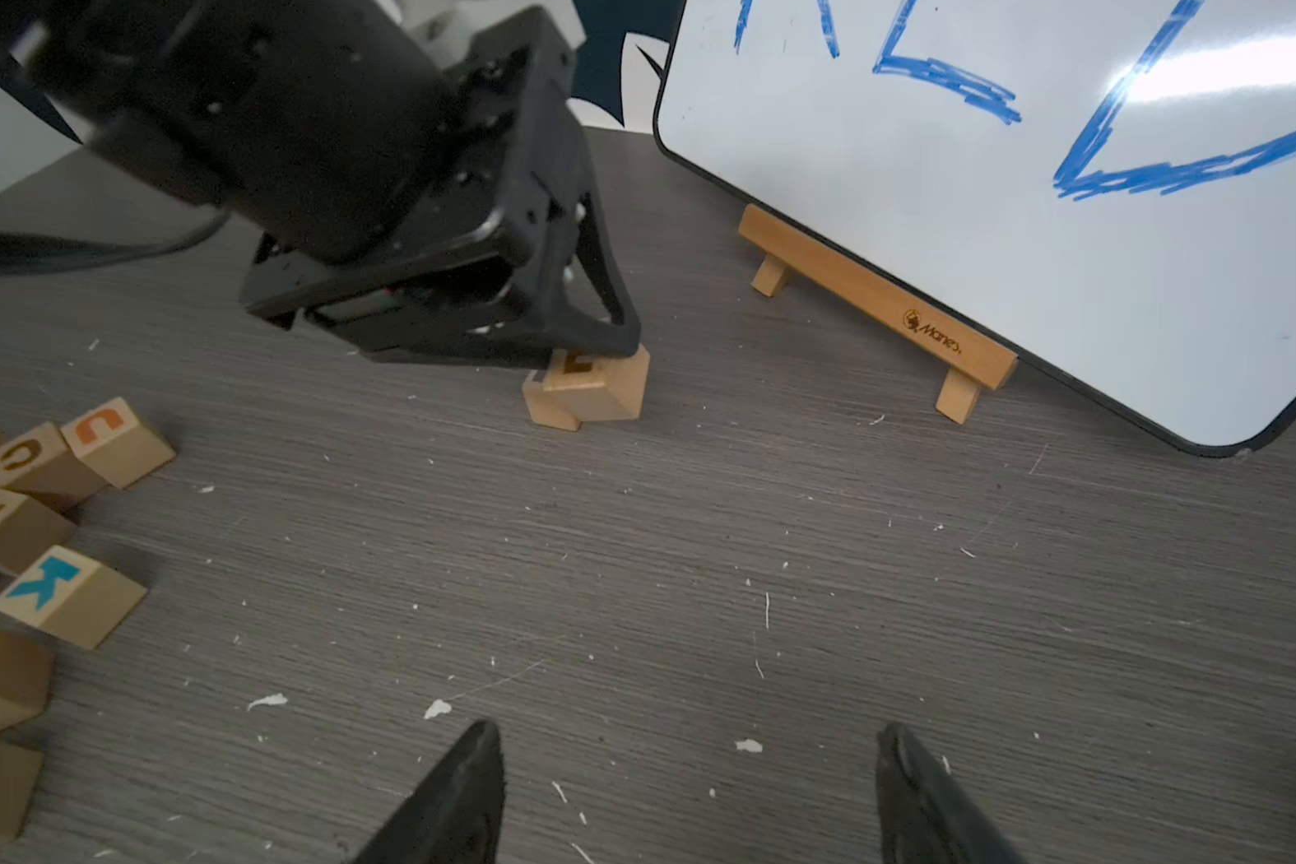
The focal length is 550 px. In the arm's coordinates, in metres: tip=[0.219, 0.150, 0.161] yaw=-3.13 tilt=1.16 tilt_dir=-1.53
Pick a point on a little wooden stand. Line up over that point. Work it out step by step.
Little wooden stand: pixel (979, 360)
Going straight down, the gripper lands at: (734, 849)
Error right in the image ≈ 0.135 m
Error up in the image ≈ 0.195 m
Image right, in the arm's axes = (cos(yaw), sin(yaw)) = (cos(-3.13), sin(-3.13)) = (-1.000, -0.012)
Image up, in the arm's axes = (-sin(yaw), cos(yaw)) = (0.012, -1.000)
Move = error right × image right + error up × image up = 0.135 × (-1.000, -0.012) + 0.195 × (0.012, -1.000) = (-0.133, -0.197) m
New position = tip + move = (0.219, 0.150) + (-0.133, -0.197) = (0.086, -0.047) m
Length of the move = √((-0.133)² + (-0.197)²) = 0.238 m
Lined up before the move (within 0.02 m)? 0.238 ≥ 0.02, so no
